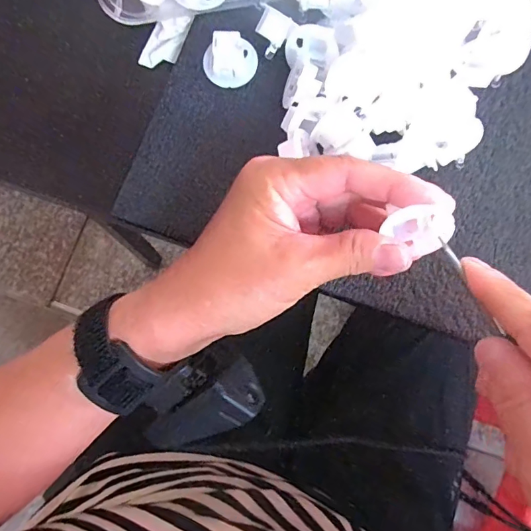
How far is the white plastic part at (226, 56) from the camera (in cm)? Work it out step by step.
Edges: (231, 30), (231, 88)
True size ≈ 3.5 cm
Apparent size = 88 − 30 = 58 px
Focal length ≈ 450 px
Distance = focal length × true size / apparent size = 450 × 3.5 / 58 = 27.2 cm
